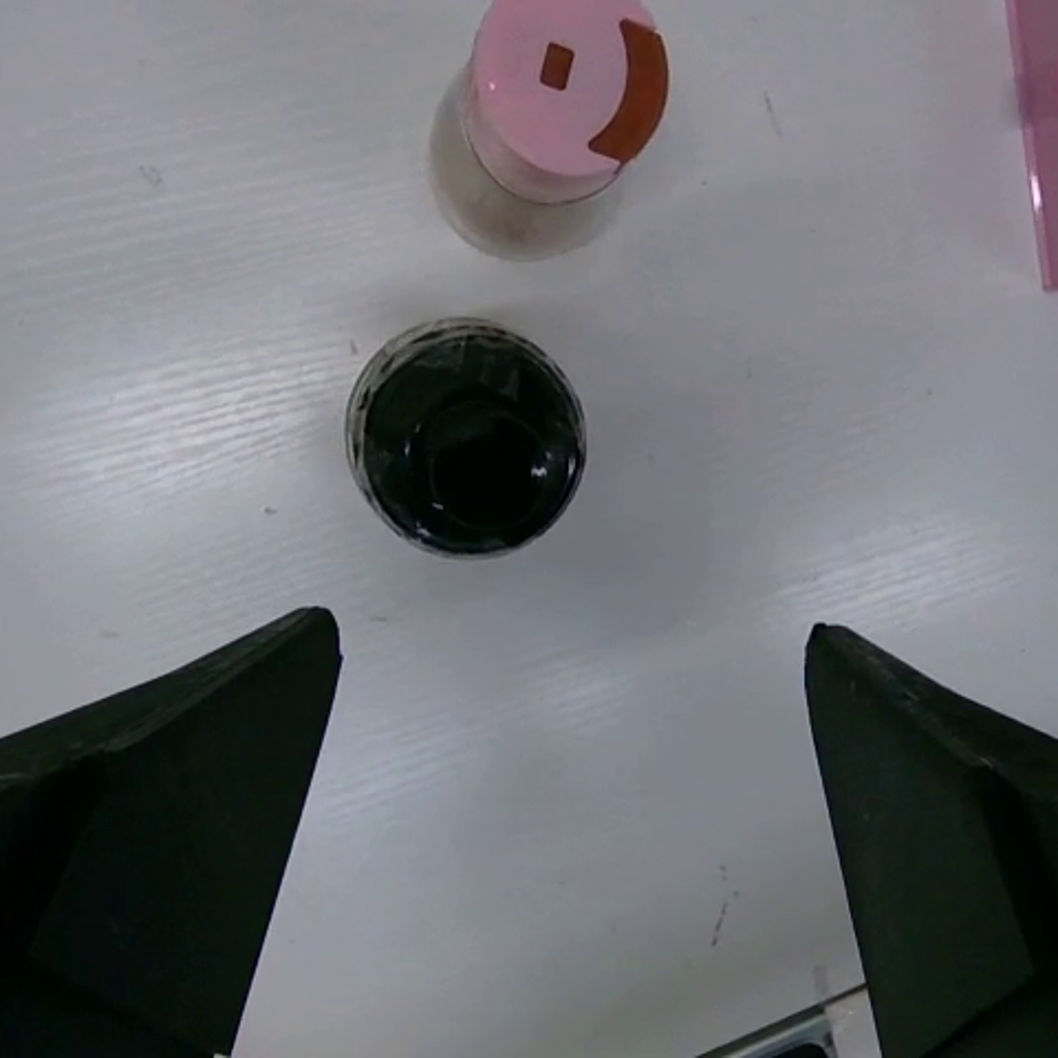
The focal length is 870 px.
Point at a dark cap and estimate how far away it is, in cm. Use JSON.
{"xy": [466, 437], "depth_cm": 18.3}
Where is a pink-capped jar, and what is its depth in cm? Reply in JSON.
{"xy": [545, 109], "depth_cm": 20.0}
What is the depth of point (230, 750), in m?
0.109
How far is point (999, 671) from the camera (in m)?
0.384
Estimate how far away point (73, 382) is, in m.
0.283
